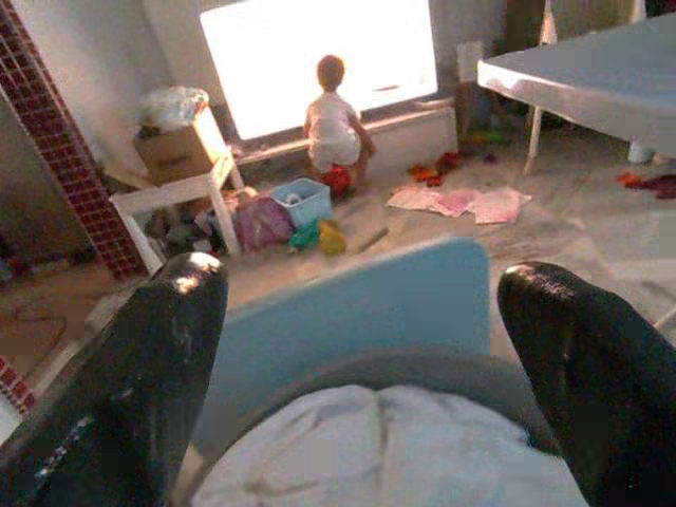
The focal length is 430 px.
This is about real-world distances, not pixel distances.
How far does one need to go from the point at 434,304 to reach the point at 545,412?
379 millimetres

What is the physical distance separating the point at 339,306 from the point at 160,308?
364 mm

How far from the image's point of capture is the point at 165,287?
7.7 centimetres

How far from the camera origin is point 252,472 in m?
0.313

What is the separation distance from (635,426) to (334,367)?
1.185ft

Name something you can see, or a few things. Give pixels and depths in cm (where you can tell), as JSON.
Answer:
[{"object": "small person", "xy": [336, 117]}, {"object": "small blue chair", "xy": [359, 306], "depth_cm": 43.7}]

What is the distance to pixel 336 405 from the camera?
37.1 cm

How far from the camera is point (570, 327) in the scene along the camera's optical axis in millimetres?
75

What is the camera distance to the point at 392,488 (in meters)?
0.299

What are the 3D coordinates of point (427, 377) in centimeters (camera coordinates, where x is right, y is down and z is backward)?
(7.9, 11.4, -39.5)

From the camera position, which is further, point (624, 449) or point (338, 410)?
point (338, 410)

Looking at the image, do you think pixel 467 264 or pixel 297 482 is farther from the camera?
pixel 467 264

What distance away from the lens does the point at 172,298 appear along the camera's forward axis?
7.4 cm

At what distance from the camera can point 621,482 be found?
65 mm

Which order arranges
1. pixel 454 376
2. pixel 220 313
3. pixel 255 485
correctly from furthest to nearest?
pixel 454 376
pixel 255 485
pixel 220 313

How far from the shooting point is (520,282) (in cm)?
9.5

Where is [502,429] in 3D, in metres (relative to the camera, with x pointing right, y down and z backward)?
(0.126, 0.137, -0.333)

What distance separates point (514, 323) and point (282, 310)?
0.338 metres
